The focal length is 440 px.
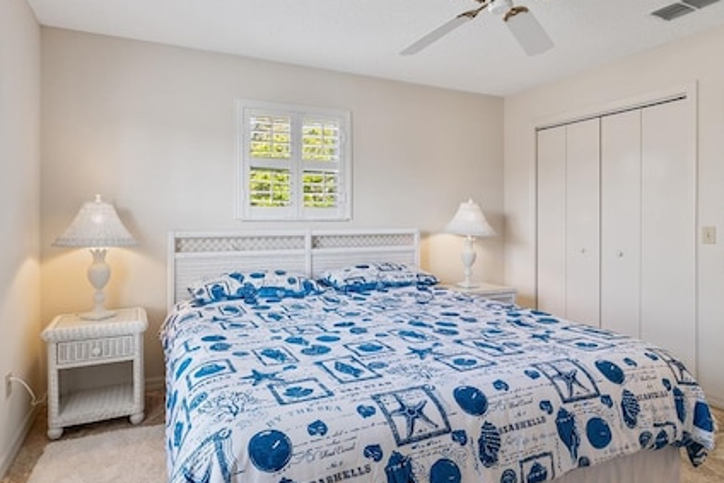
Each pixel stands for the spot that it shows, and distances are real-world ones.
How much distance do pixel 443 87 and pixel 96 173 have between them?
3.16m

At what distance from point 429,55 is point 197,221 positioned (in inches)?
88.4

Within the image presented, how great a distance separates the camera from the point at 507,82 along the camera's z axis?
4159mm

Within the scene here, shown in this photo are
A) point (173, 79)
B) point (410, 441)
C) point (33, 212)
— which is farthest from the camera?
point (173, 79)

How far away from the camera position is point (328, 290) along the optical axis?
10.9 ft

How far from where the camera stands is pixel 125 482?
6.94 feet

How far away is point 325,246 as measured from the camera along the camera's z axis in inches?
148

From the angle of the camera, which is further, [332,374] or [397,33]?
[397,33]

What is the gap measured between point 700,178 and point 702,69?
29.8 inches

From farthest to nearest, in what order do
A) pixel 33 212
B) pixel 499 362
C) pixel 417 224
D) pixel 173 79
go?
pixel 417 224 > pixel 173 79 > pixel 33 212 > pixel 499 362

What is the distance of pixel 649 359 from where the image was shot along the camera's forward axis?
199 centimetres

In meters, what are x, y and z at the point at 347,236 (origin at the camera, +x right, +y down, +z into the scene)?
(-0.14, -0.06, 3.85)

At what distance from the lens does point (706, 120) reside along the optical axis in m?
3.12

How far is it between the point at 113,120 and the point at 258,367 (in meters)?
2.32

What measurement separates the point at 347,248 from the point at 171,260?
144 centimetres

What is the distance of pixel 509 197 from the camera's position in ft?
15.3

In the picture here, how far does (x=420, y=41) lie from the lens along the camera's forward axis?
88.7 inches

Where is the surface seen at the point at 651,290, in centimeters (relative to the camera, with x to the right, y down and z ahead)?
(222, 37, 353)

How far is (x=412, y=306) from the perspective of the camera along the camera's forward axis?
294cm

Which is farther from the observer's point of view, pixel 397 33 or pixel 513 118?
pixel 513 118

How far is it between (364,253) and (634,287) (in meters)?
2.18

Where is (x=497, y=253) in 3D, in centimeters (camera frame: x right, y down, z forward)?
(141, 11, 472)

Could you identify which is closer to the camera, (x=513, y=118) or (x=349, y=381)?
(x=349, y=381)
